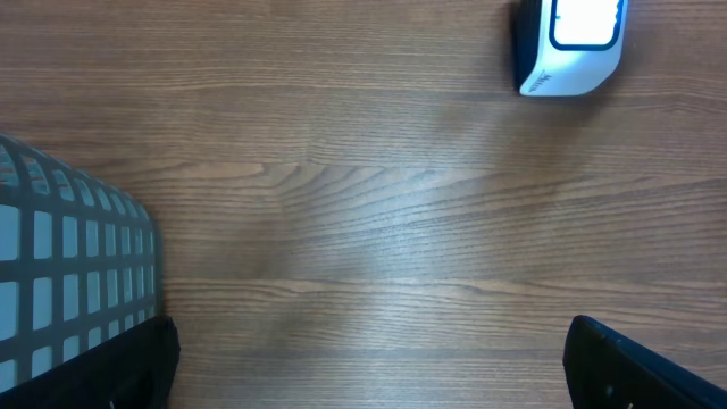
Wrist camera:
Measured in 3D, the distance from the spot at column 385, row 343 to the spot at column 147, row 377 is 33.1 cm.
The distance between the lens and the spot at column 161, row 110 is 40.1 cm.
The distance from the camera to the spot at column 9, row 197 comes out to 17.7 cm.
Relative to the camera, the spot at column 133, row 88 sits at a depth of 40.2 cm.
